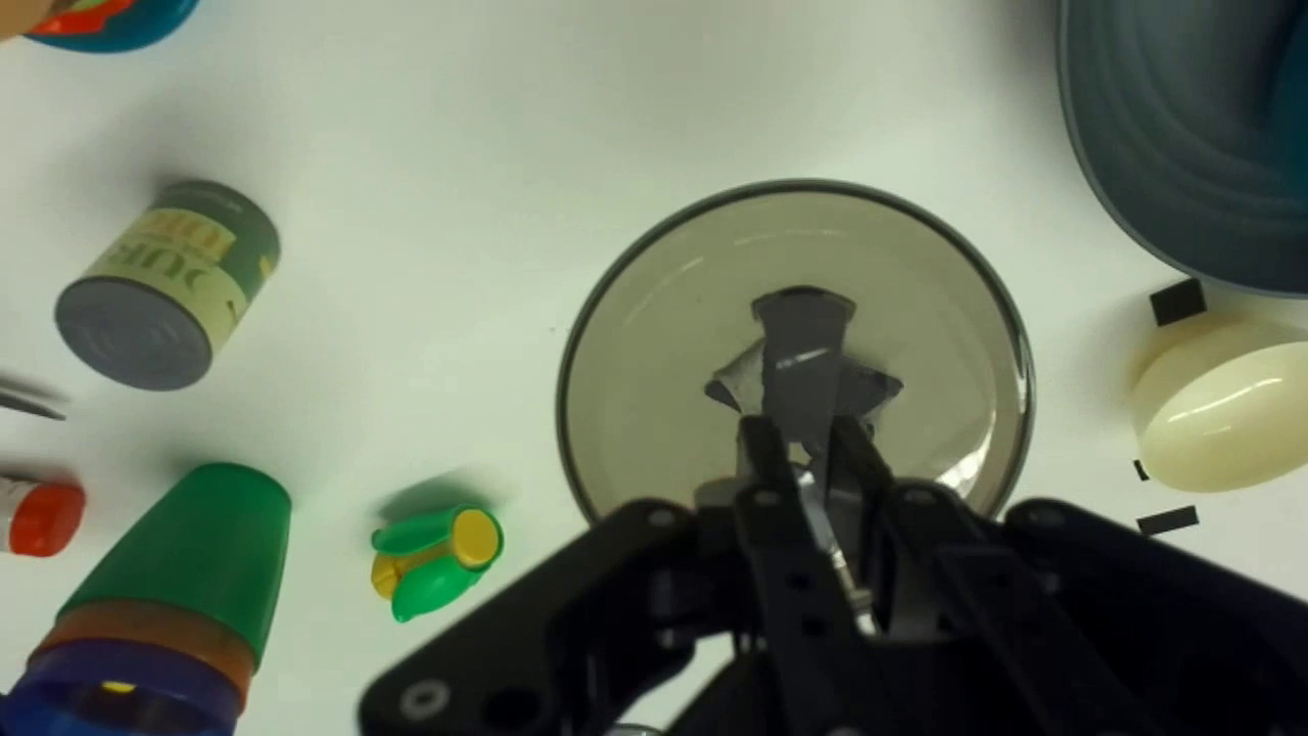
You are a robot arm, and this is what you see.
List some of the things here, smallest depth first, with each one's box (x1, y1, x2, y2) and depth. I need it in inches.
1. white plate: [558, 181, 1032, 518]; 7.1 in
2. green tin can: [55, 182, 280, 390]; 8.9 in
3. dark blue bowl: [1059, 0, 1308, 297]; 9.3 in
4. blue round container: [0, 640, 241, 736]; 10.1 in
5. orange plastic cup: [30, 599, 255, 707]; 11.1 in
6. green plastic cup: [59, 464, 291, 666]; 12.3 in
7. red-capped bottle: [0, 477, 86, 557]; 13.5 in
8. green yellow plastic toy: [372, 505, 504, 623]; 14.2 in

